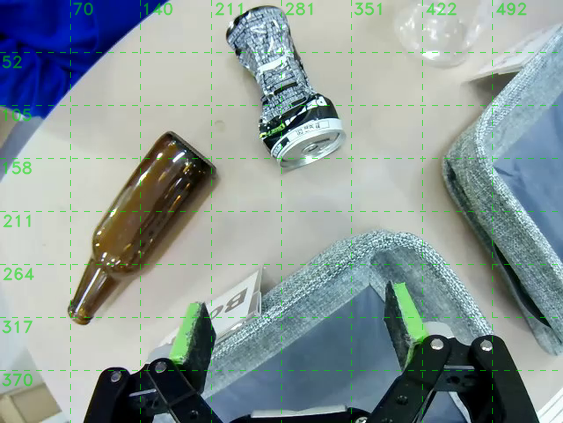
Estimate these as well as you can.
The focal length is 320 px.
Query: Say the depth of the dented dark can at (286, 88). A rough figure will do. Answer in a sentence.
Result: The estimated depth of the dented dark can at (286, 88) from the camera is 219 millimetres.
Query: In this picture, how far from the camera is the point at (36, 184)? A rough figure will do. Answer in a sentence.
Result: Measured from the camera, the point at (36, 184) is 304 millimetres away.
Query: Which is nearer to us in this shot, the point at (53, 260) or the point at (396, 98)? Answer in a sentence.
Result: Comparing how far the point at (53, 260) and the point at (396, 98) are from the camera, the nearer is the point at (396, 98).
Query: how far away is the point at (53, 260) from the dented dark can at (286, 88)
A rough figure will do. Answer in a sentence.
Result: The straight-line distance between the dented dark can at (286, 88) and the point at (53, 260) is 302 millimetres.
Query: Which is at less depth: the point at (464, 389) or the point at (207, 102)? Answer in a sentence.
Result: Measured from the camera, the closer of the point at (464, 389) and the point at (207, 102) is the point at (464, 389).
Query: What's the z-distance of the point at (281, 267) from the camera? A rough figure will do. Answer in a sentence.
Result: The image puts the point at (281, 267) at a depth of 251 millimetres.
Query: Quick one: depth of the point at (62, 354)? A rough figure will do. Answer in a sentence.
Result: The point at (62, 354) appears at a camera distance of 279 millimetres.
